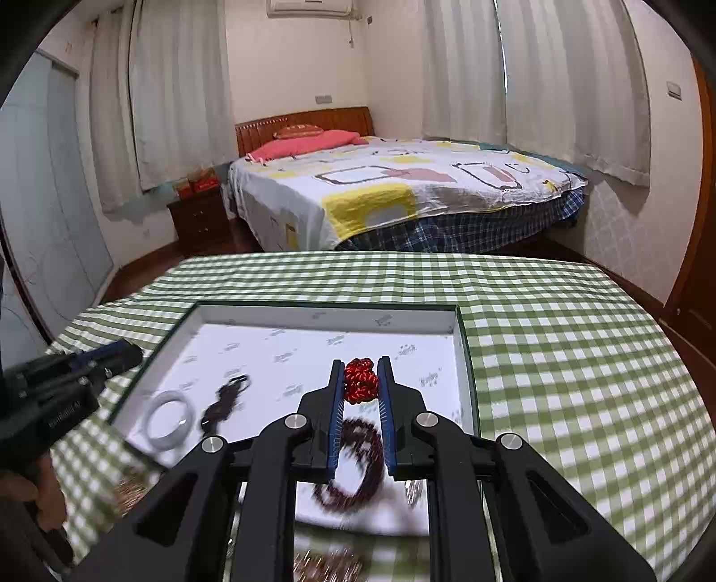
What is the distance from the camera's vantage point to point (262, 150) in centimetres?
189.3

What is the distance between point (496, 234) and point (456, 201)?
0.823 ft

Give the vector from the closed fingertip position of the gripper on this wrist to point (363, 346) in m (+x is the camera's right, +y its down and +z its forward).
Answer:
(0.000, 0.013, 0.156)

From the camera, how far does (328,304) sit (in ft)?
0.985

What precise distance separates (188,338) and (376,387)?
11.99 inches

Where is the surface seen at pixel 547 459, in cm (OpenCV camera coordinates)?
(14.8, 12.8, 15.5)

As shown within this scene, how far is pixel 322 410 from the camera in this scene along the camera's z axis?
8.2cm

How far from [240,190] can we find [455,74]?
1.655 metres

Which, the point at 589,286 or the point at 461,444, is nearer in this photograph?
the point at 461,444

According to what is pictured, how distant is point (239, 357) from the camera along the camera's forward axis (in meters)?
0.286

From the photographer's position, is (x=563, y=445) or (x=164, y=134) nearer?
(x=563, y=445)

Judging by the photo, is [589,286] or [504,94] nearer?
[589,286]

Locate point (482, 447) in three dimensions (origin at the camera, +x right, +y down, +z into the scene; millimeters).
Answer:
(35, 43, 66)

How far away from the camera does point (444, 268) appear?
0.438m

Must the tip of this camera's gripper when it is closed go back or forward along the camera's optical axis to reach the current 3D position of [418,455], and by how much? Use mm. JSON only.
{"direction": "back", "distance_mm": 65}

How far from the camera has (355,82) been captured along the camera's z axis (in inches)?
88.46

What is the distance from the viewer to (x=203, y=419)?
21.1 centimetres

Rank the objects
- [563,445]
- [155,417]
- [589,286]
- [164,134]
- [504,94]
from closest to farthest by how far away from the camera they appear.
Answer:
[563,445] → [155,417] → [589,286] → [504,94] → [164,134]

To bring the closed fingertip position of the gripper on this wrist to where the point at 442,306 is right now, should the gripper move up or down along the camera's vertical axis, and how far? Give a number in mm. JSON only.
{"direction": "up", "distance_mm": 29}

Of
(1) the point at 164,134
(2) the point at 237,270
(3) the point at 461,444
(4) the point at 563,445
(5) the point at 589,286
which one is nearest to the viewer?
(3) the point at 461,444

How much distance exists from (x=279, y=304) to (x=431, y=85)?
2147mm

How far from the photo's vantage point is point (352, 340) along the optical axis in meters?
0.295

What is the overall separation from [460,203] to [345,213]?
1.114 feet

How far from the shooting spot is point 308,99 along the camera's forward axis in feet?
6.988

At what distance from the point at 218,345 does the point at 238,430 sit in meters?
0.130

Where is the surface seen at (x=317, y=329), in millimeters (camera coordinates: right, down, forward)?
(-51, 34, 313)

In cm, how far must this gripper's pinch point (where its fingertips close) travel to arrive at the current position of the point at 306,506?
12.2
